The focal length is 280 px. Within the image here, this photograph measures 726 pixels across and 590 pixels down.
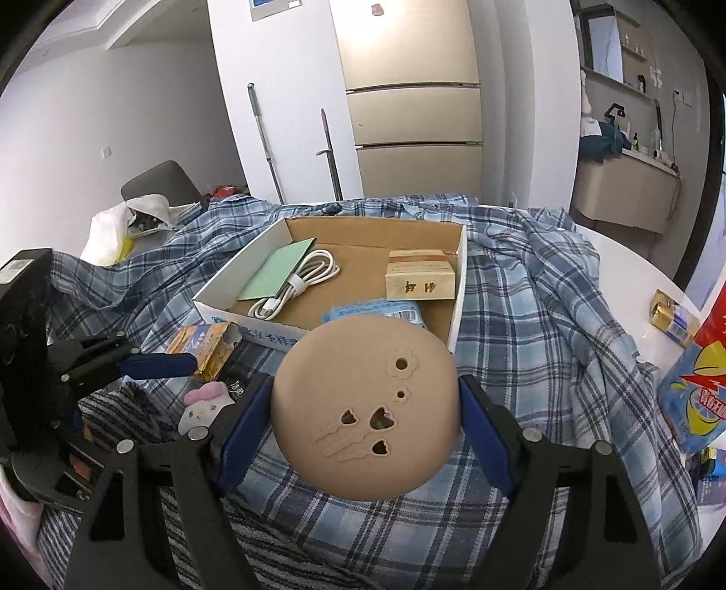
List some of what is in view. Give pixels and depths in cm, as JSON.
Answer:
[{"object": "cardboard box", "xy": [458, 309], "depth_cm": 19.1}]

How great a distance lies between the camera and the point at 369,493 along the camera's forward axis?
86 millimetres

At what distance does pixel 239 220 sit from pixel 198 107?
10.288ft

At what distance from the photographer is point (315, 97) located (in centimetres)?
128.0

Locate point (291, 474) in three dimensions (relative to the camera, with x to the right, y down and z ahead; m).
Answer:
(-0.047, 0.112, 0.154)

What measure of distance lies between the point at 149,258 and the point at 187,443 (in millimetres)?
428

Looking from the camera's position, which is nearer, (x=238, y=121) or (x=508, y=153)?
(x=508, y=153)

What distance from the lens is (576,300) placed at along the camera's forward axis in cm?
18.2

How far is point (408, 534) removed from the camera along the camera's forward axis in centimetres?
11.7

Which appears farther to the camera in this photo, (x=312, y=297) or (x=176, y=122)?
(x=176, y=122)

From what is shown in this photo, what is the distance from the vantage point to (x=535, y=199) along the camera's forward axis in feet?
3.48

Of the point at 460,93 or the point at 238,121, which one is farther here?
the point at 238,121

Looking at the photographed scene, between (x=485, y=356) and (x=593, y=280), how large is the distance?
0.17m

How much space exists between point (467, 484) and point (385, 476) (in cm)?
8.7

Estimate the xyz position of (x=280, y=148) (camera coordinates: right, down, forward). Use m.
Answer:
(-0.519, -0.988, 1.532)

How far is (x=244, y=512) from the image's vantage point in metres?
0.12

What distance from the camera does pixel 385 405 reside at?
0.10 m

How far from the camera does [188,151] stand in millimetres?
2258
